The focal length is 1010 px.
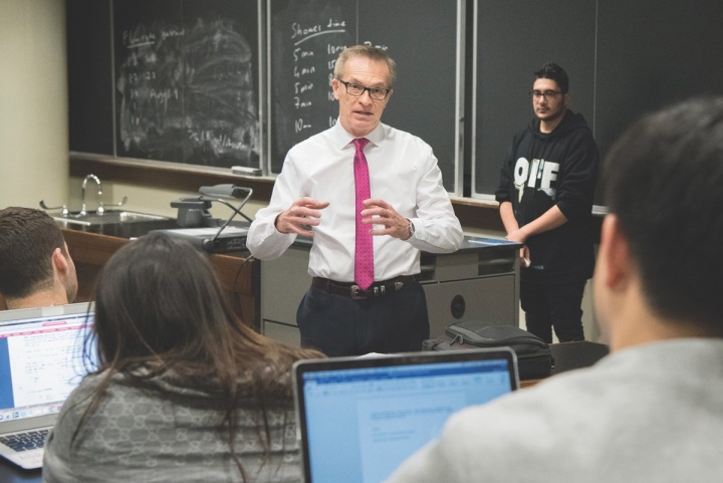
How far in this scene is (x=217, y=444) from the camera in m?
1.49

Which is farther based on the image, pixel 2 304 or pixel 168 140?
pixel 168 140

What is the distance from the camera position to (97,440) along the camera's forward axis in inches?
58.9

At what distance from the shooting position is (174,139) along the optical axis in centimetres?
689

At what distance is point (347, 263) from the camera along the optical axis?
10.1 ft

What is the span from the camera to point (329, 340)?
3.11m

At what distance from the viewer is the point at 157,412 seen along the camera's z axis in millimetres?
1478

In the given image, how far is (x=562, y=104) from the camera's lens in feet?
14.1

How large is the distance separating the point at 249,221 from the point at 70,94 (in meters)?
3.59

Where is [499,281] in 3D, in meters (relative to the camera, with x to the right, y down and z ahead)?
(0.56, 0.16, 4.10)

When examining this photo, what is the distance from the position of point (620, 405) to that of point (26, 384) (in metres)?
1.68

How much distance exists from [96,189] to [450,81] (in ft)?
12.4

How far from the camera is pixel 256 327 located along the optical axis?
4.30 meters

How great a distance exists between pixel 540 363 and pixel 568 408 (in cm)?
183

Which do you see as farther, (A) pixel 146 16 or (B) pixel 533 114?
(A) pixel 146 16

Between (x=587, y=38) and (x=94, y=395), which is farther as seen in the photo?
(x=587, y=38)

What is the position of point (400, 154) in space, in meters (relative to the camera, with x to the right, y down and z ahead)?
(0.12, -0.28, 3.22)

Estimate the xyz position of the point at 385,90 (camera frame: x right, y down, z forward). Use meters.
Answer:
(0.07, -0.47, 3.19)

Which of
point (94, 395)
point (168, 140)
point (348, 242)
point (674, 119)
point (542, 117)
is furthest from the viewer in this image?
point (168, 140)

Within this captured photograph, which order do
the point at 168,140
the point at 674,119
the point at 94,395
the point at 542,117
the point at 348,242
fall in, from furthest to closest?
the point at 168,140
the point at 542,117
the point at 348,242
the point at 94,395
the point at 674,119

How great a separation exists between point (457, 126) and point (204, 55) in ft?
7.30

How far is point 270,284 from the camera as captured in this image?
13.8ft

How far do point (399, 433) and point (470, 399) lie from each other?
101 mm
